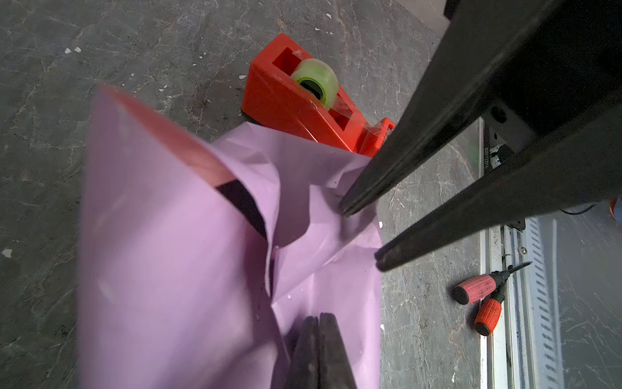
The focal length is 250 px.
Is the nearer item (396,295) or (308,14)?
(396,295)

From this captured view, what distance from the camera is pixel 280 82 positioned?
8.81 inches

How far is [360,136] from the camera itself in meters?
0.263

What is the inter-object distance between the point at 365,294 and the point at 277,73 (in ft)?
0.627

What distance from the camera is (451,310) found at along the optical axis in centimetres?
28.0

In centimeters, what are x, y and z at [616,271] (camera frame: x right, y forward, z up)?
(54.9, 43.2, -12.9)

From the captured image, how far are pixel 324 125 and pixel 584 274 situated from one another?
49.7 centimetres

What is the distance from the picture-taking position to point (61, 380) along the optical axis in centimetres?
16.1

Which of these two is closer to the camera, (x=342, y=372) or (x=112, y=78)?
(x=342, y=372)

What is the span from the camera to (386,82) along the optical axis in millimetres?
395

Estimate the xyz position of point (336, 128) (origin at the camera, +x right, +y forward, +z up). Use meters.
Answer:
(0.025, 0.243, 0.060)

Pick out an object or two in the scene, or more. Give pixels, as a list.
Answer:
- gift box (241, 204)

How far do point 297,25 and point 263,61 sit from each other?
0.186m

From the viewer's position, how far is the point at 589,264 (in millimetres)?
412

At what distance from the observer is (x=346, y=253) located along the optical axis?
0.363ft

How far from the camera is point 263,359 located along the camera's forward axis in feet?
0.279

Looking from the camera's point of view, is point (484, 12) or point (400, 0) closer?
point (484, 12)

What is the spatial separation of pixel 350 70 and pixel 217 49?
0.186 meters
